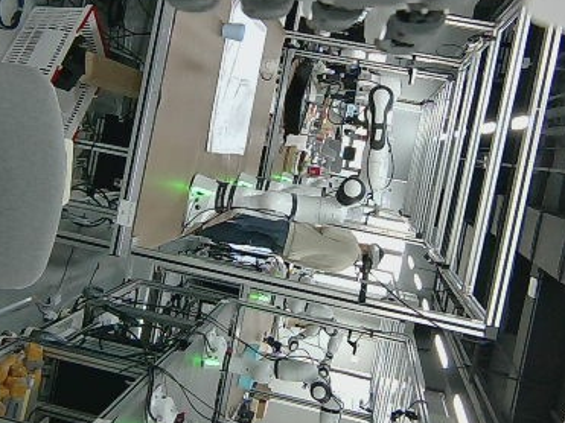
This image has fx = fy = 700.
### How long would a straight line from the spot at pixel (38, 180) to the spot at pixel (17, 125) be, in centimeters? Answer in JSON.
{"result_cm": 9.7}

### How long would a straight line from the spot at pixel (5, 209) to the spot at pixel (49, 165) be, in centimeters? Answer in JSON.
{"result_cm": 10.8}

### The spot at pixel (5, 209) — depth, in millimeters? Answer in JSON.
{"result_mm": 1177}

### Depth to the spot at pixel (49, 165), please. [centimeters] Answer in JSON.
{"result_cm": 116.3}

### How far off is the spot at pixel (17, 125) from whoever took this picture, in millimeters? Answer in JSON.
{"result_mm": 1145}

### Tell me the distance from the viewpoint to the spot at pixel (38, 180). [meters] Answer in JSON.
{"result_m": 1.168}

